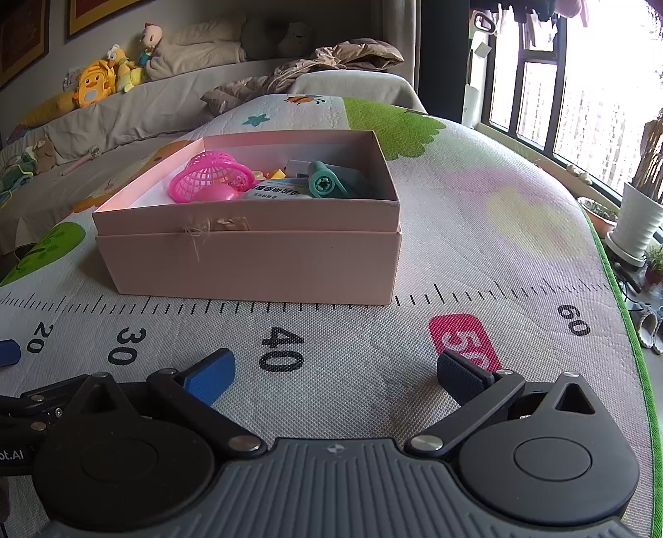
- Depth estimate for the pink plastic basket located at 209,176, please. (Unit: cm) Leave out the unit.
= 22.1
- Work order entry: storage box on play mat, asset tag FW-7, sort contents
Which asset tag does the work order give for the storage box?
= FW-7
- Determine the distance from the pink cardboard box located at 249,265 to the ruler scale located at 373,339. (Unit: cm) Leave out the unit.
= 7.2
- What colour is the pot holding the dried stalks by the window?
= The pot is white.
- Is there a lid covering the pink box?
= No, the box is open at the top.
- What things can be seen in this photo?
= An open box with small items, a printed mat, a sofa with toys, potted plants, a window and a gripper.
